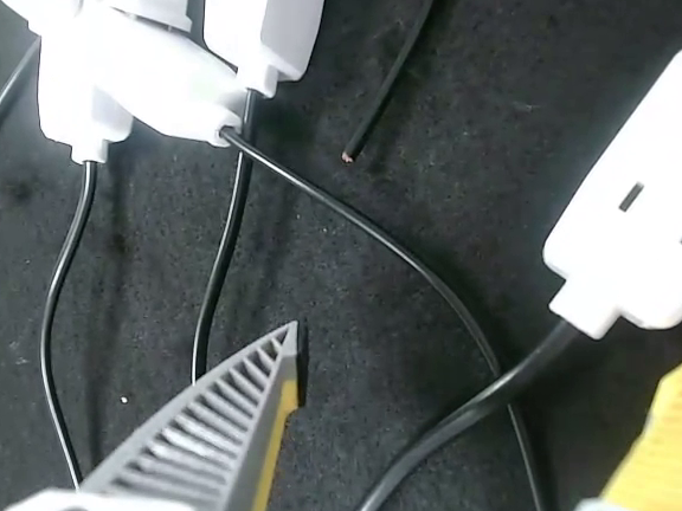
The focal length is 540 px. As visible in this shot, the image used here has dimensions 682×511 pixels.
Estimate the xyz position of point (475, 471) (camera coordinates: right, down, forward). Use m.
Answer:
(0.033, 0.052, 0.132)

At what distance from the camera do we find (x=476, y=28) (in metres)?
0.14

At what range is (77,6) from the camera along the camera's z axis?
6.29 inches

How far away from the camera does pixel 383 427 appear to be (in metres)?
0.14

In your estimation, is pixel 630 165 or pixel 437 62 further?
pixel 437 62

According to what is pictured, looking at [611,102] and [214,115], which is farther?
[214,115]

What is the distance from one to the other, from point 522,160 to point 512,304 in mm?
35

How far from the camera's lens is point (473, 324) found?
0.13 metres

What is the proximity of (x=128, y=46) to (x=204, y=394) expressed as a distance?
0.11m

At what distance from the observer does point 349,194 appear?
0.15 m

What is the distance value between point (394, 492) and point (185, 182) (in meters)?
0.11

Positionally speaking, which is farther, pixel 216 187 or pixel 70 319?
pixel 70 319

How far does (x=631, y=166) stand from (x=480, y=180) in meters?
0.04

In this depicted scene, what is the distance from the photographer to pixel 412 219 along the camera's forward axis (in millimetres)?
143

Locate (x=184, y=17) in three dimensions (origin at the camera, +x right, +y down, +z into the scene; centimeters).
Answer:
(-4.6, -6.9, 15.6)

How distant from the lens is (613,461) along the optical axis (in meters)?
0.12

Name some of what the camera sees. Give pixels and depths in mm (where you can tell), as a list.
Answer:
- outlet socket (645,231): 107 mm
- cords (366,231)

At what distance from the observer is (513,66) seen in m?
0.14
